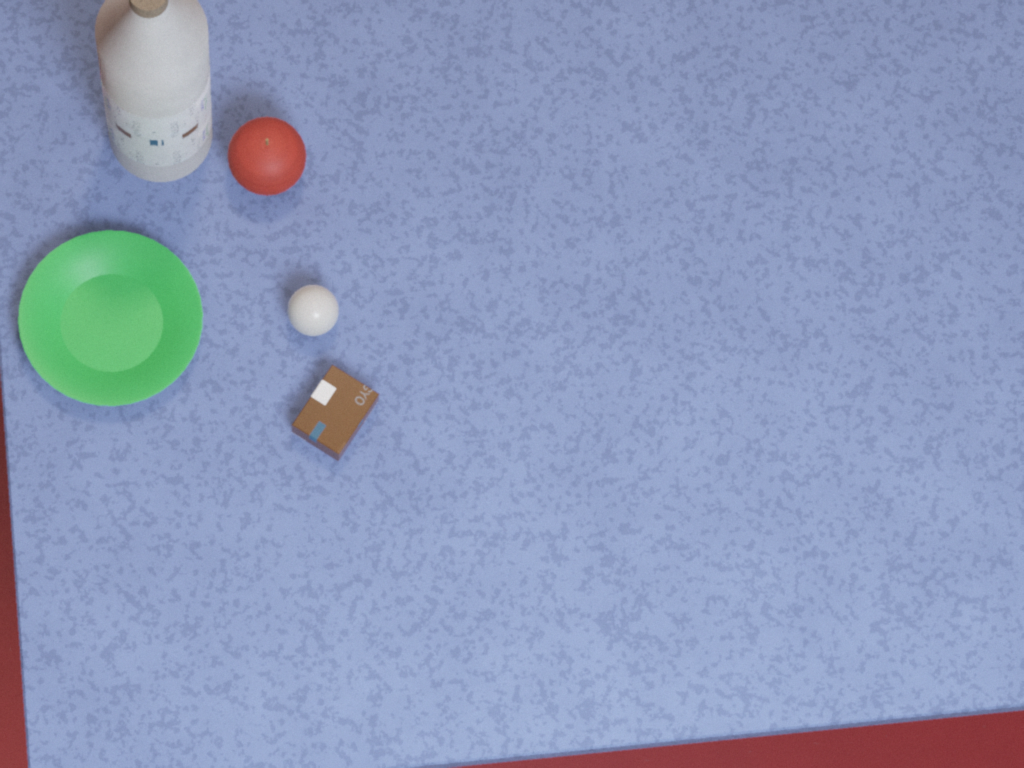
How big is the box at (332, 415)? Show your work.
Physical size ≈ 6.6 cm
Endpoints: (313, 445), (356, 380)
Size in the image = √((356 - 313)² + (445 - 380)²) = 78 px
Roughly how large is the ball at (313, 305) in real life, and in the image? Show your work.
Physical size ≈ 4.2 cm
Endpoints: (313, 285), (313, 335)
Size in the image = 335 - 285 = 50 px
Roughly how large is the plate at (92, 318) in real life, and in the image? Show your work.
Physical size ≈ 15.1 cm
Endpoints: (19, 318), (202, 318)
Size in the image = 202 - 19 = 183 px
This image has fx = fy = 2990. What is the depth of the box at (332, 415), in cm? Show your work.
Depth = focal length · physical size / size in the image = 2990 · 6.6 / 78 = 253.0 cm
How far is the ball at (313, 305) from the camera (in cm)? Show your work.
Depth = focal length · physical size / size in the image = 2990 · 4.2 / 50 = 251.2 cm
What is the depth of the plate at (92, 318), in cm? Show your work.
Depth = focal length · physical size / size in the image = 2990 · 15.1 / 183 = 246.7 cm
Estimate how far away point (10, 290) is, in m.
2.510
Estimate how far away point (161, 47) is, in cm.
229.8
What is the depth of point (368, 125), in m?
2.575
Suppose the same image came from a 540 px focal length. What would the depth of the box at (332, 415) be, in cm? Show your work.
Depth = focal length · physical size / size in the image = 540 · 6.6 / 78 = 45.7 cm
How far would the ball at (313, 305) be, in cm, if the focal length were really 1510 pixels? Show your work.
Depth = focal length · physical size / size in the image = 1510 · 4.2 / 50 = 126.8 cm
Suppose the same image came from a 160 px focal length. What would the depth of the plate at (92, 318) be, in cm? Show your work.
Depth = focal length · physical size / size in the image = 160 · 15.1 / 183 = 13.2 cm
